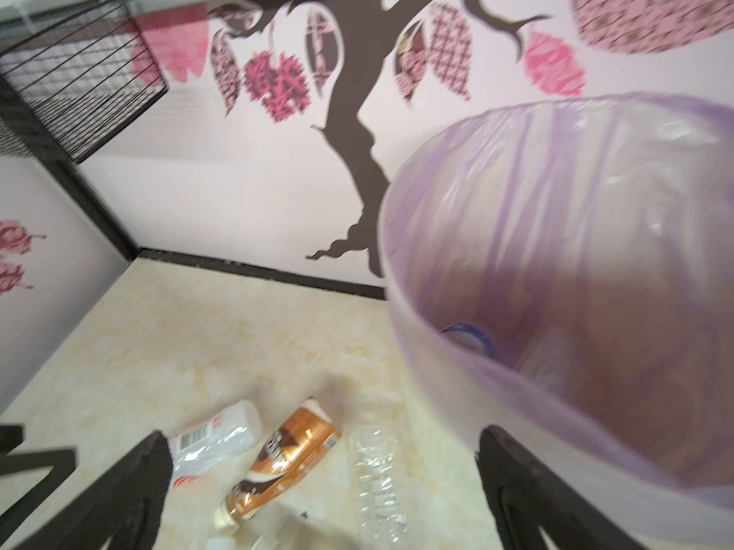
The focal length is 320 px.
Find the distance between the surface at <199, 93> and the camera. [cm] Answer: It's roughly 39.1 centimetres from the lens.
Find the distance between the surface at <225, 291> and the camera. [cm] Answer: It's roughly 57.3 centimetres from the lens.
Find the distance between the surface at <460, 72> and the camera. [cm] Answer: It's roughly 32.8 centimetres from the lens.
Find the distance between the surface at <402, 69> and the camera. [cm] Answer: It's roughly 33.4 centimetres from the lens.
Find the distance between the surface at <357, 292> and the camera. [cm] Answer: It's roughly 56.4 centimetres from the lens.
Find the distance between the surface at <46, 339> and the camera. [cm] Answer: It's roughly 55.1 centimetres from the lens.
